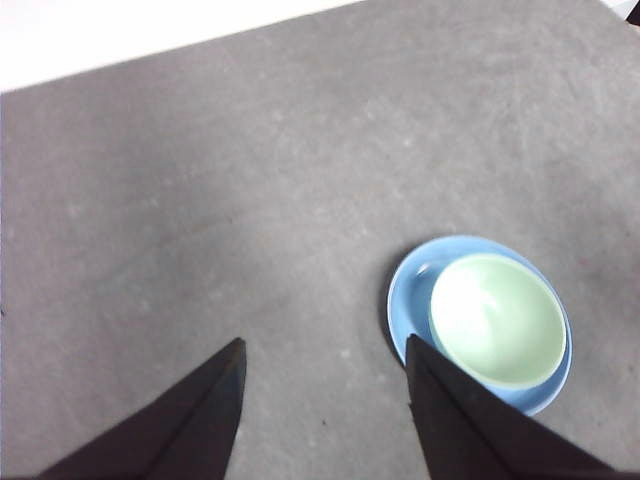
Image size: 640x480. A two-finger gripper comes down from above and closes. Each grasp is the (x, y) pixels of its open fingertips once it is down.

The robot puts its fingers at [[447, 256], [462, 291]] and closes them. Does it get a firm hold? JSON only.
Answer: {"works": true}

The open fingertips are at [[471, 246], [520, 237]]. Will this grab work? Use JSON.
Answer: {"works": false, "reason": "misses"}

